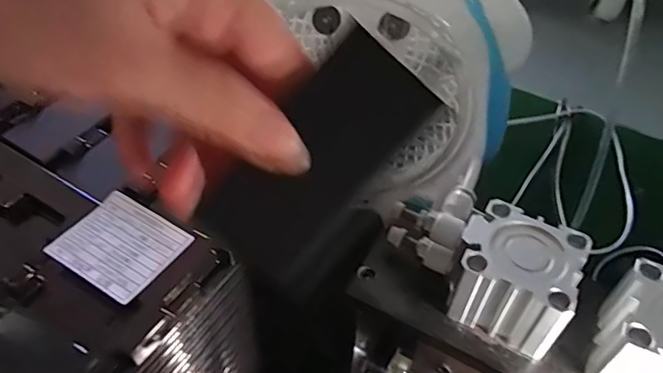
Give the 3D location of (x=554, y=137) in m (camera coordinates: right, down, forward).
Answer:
(0.269, -0.059, 0.625)

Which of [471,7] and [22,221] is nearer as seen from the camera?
[22,221]

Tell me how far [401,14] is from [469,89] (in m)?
0.08

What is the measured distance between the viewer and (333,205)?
0.17 metres

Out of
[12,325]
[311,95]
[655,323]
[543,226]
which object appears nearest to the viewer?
[311,95]

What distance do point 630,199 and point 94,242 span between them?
534 millimetres

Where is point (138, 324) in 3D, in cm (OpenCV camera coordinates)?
(-9.2, 6.6, 24.7)

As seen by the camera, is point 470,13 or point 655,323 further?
point 470,13

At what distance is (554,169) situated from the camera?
59.5 centimetres

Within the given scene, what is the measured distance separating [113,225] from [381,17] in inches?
9.36

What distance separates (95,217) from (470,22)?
29.1 centimetres

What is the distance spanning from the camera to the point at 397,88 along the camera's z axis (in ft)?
0.55

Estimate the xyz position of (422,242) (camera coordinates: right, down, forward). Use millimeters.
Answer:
(44, 27, 251)

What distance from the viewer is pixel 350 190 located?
0.576 feet

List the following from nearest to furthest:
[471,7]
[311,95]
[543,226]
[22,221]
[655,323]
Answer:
[311,95]
[655,323]
[543,226]
[22,221]
[471,7]

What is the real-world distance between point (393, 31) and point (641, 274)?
0.809ft

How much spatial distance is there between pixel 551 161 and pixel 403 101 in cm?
48.8

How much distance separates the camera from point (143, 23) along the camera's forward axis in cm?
13.6

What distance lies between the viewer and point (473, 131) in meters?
0.43

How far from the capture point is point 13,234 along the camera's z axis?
31.1 cm

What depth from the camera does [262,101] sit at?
159mm

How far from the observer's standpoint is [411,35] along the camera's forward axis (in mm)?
390

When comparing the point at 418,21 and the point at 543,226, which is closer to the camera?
the point at 543,226
